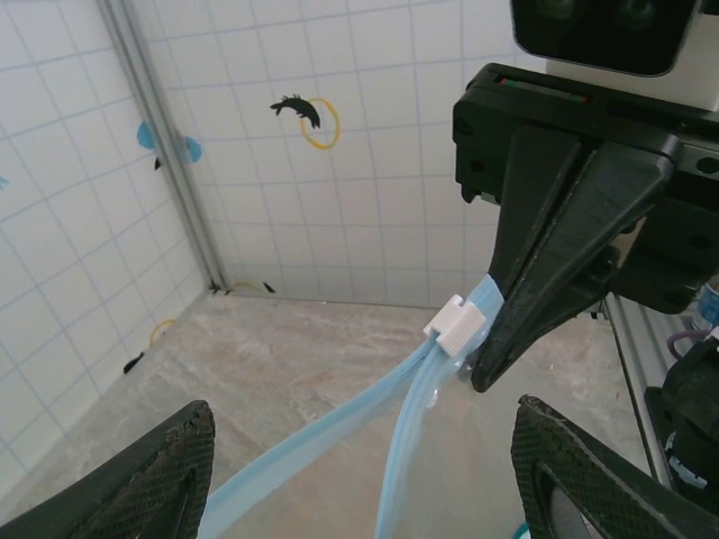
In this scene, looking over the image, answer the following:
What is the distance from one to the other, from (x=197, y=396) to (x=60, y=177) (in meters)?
0.36

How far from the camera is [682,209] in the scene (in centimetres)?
13.9

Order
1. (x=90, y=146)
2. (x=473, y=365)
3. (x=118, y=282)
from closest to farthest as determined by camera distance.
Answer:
(x=473, y=365), (x=90, y=146), (x=118, y=282)

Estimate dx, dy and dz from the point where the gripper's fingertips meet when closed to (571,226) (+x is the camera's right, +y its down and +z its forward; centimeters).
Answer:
(6.0, -4.6, 3.0)

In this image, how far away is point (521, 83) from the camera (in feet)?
0.50

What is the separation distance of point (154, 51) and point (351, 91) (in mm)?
334

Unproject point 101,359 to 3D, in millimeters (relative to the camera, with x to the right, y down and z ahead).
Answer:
(-404, 139, 687)

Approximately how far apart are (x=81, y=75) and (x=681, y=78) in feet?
2.44

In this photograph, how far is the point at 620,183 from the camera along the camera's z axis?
12.4cm

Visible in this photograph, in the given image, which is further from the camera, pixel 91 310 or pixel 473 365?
pixel 91 310

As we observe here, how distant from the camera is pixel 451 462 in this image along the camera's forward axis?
0.50 meters

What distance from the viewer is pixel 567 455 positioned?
71mm

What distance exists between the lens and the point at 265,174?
2.540 feet

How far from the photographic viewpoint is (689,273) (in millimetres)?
153

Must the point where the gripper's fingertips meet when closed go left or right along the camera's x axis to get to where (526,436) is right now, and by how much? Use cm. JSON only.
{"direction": "right", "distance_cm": 3.3}

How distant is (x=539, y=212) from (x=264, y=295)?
75.3cm

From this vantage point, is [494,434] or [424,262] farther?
[424,262]

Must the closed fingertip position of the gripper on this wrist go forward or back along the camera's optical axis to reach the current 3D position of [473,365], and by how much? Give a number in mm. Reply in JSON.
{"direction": "forward", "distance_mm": 31}

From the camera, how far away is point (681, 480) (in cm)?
43.5

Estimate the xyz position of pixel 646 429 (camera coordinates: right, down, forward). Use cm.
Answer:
(32.5, 17.8, 49.0)

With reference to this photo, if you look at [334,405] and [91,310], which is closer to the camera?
[334,405]

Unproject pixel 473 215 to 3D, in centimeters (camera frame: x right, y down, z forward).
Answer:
(18.6, -9.1, 70.9)

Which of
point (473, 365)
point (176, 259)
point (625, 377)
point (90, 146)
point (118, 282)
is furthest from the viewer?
point (176, 259)

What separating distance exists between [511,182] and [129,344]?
2.485 ft

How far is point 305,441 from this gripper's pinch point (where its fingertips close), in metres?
0.04

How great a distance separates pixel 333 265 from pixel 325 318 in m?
0.13

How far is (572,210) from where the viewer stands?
127 millimetres
